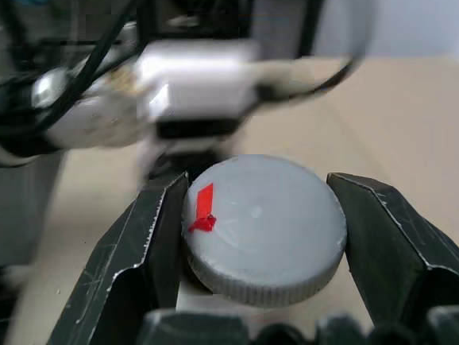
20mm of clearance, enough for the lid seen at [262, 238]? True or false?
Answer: false
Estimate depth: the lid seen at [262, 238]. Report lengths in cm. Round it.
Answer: 8
